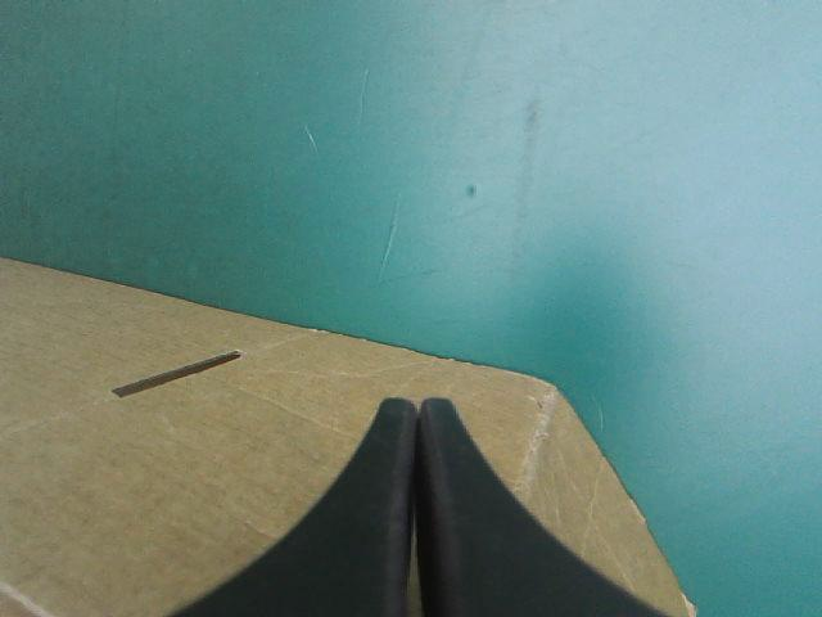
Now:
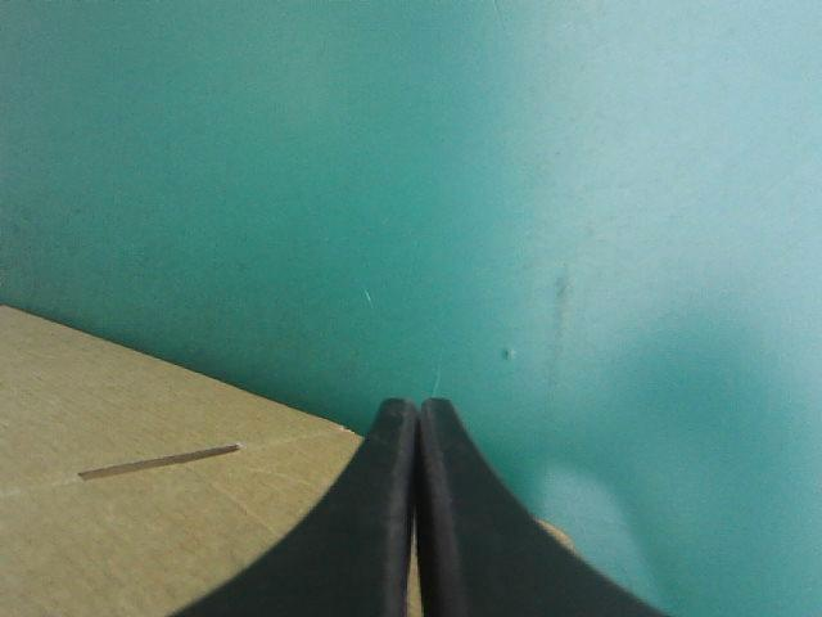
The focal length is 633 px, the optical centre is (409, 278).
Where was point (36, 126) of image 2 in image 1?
out of view
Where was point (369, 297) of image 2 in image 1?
[314, 138]
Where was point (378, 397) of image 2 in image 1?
[328, 248]
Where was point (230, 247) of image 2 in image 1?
[139, 87]
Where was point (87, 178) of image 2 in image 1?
out of view
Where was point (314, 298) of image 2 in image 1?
[247, 143]
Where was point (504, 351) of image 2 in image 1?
[469, 188]
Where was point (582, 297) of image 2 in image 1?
[554, 123]
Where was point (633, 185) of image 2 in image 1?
out of view
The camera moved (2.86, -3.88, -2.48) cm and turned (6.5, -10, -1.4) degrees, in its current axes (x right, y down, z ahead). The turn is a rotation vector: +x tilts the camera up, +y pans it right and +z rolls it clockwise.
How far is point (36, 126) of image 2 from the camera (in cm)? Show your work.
Match in image 1: out of view, so can't triangulate
Estimated depth ≈ 42.0 cm
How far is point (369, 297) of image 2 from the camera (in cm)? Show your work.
Match in image 1: (314, 138)
Lens distortion: small
Corrected for the turn = (314, 138) rotated by (-6.5, 10, 1.4) degrees = (428, 212)
Disparity in y = 212 - 297 = -85 px
Pixels from centre = 212 - 278 = -66 px
Depth = (focal length · move down - pixels from centre · move ahead) / disparity = (633 · (-3.88) - (-66) · (-2.48)) / (-85) = (-2456.04 - 163.68) / (-85) = -2619.72 / (-85) = 30.8 cm
